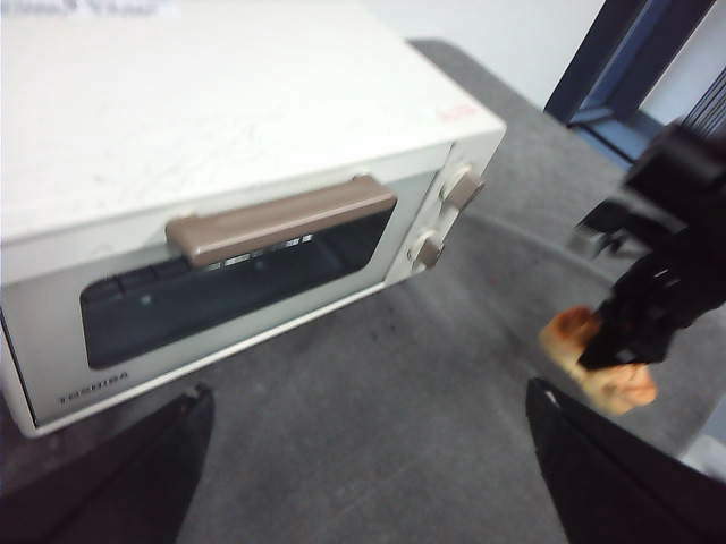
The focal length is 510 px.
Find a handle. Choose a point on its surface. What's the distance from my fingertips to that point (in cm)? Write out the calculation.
Where the fingertips would meet: at (375, 396), depth ≈ 12.3 cm
Handle: at (285, 219), depth ≈ 27.5 cm
Ahead = object depth - fingertip depth = 27.5 - 12.3 = 15.2 cm
Right of the fingertips ≈ -4.7 cm
Down from the fingertips ≈ -5.8 cm
Total distance = sqrt(ahead^2 + right^2 + down^2) = sqrt(15.2^2 + (-4.7)^2 + (-5.8)^2) = 16.9 cm
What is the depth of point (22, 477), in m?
0.324
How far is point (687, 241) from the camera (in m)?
0.369
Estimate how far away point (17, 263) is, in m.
0.216
